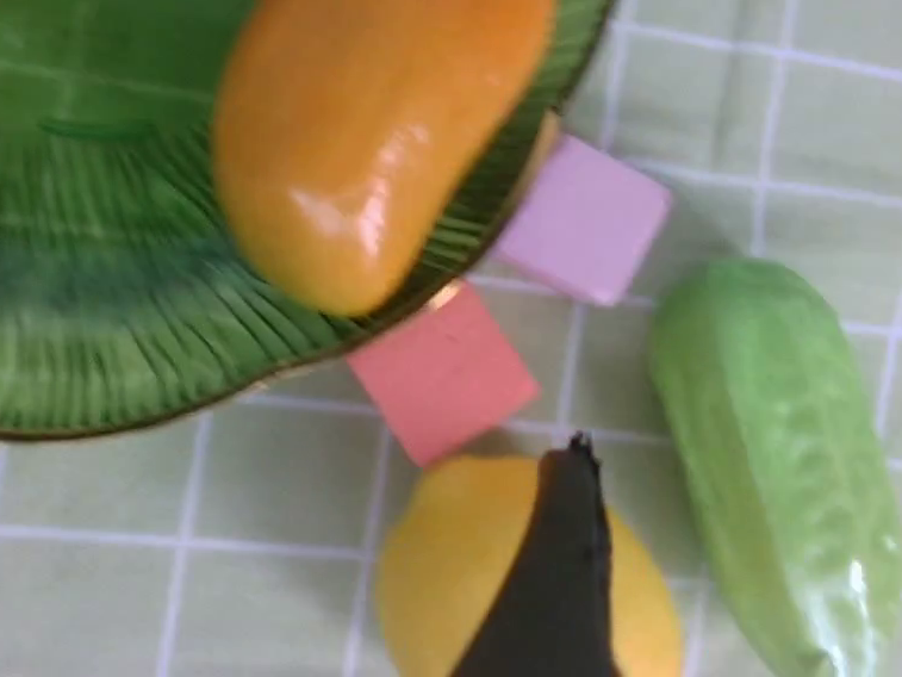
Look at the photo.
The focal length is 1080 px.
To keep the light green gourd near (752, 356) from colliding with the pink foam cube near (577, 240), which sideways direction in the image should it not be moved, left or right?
left

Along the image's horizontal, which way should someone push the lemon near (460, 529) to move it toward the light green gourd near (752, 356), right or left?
right

